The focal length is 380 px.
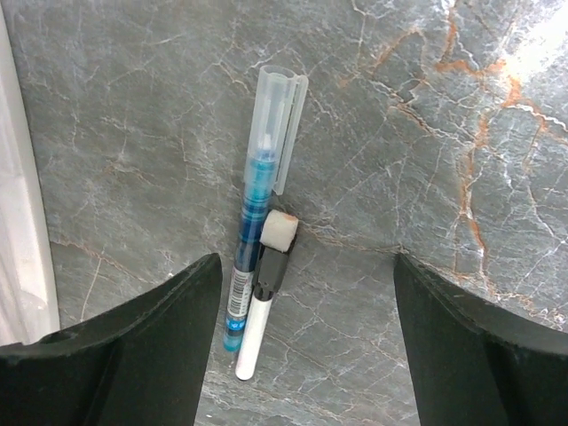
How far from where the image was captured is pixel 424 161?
0.12m

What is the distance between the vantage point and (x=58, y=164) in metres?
0.17

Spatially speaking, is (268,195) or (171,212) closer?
(268,195)

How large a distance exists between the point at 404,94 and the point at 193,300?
8.7 centimetres

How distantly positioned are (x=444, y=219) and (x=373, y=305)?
53mm

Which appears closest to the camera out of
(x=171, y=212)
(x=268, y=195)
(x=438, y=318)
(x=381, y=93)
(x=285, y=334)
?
(x=438, y=318)

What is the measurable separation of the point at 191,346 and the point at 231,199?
2.39 inches

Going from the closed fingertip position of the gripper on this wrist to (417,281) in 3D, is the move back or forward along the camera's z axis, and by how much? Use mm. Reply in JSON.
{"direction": "back", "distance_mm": 36}

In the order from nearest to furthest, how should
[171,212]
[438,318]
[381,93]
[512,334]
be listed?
[512,334] → [438,318] → [381,93] → [171,212]

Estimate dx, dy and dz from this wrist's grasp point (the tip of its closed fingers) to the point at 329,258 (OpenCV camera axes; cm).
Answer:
(0.9, 0.0, 0.8)

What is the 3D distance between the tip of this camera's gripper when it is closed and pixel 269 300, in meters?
0.03

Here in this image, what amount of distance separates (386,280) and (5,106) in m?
0.16

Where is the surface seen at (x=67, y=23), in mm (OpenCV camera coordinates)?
(-71, -62, 130)

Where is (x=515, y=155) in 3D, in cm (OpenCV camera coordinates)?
(7.2, -1.8, 11.4)

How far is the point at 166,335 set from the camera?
9.2 centimetres

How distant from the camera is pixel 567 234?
0.403 ft

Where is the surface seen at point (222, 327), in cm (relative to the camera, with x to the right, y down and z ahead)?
(-3.1, 5.9, 20.0)

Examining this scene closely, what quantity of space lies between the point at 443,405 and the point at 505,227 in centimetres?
6.8

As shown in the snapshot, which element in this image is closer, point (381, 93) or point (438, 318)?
point (438, 318)

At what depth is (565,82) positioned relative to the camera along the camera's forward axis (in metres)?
0.10

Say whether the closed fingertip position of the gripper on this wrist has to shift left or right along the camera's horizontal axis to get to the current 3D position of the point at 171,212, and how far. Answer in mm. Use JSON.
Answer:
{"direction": "left", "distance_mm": 56}

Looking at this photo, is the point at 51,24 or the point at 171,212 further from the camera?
the point at 171,212

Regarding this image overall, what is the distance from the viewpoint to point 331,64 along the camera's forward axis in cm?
11.4

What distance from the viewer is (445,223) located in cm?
13.3

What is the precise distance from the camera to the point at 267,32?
11.5cm

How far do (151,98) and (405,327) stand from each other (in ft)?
0.39

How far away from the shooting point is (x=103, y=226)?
0.595ft
